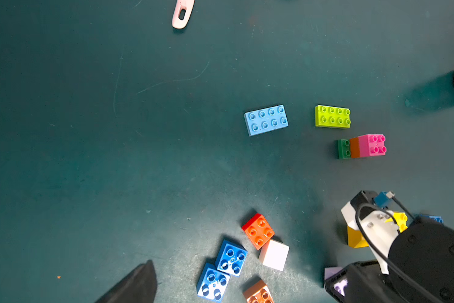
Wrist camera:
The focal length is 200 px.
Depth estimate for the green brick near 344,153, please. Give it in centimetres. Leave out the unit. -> 33.4
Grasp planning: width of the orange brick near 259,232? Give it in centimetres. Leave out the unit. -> 3.2
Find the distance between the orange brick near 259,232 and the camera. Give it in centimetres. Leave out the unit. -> 27.4
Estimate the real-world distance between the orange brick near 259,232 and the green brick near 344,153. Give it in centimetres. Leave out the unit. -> 18.4
